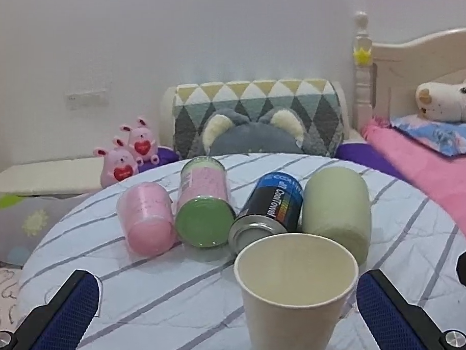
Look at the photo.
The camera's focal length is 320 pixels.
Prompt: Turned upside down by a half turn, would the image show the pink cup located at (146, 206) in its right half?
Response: yes

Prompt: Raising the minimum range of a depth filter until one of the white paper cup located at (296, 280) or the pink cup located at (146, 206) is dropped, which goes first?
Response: the white paper cup

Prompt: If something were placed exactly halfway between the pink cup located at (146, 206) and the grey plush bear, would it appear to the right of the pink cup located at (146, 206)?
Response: yes

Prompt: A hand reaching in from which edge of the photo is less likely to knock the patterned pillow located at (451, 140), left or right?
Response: left

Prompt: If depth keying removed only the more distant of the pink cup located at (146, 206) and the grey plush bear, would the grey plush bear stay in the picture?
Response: no

